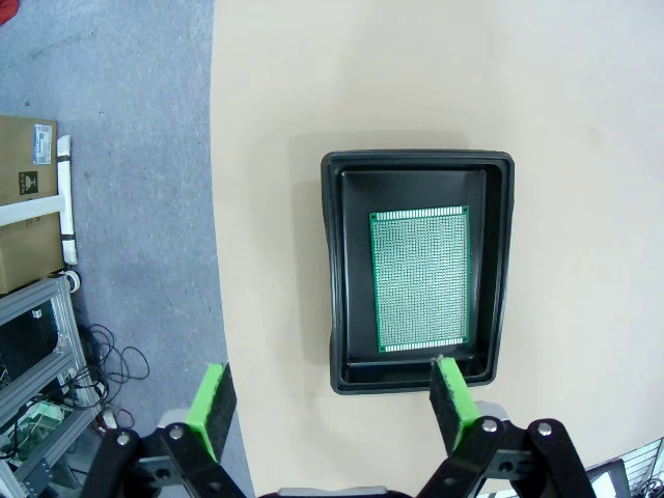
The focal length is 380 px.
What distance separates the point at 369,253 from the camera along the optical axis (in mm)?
293

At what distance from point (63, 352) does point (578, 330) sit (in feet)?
4.93

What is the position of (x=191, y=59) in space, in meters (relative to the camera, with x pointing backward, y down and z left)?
(-1.036, -0.627, 0.456)

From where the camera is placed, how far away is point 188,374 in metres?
1.30

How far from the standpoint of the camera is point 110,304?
48.91 inches

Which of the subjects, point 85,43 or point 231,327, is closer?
point 231,327

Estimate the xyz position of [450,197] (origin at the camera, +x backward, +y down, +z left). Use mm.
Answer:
(-280, -44, -92)

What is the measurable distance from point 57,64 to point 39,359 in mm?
1106

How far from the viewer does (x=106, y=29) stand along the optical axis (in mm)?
998

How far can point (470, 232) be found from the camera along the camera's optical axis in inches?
11.27

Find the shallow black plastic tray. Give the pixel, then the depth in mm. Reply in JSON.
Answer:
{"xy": [333, 270], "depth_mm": 264}

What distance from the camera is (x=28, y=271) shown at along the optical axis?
0.99 metres

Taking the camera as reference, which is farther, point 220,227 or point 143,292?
point 143,292

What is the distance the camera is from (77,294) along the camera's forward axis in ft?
4.08

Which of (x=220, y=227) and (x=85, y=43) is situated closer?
(x=220, y=227)

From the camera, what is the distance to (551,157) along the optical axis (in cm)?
27.3

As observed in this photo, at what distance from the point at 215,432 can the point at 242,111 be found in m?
0.24

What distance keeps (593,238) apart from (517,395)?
0.17m
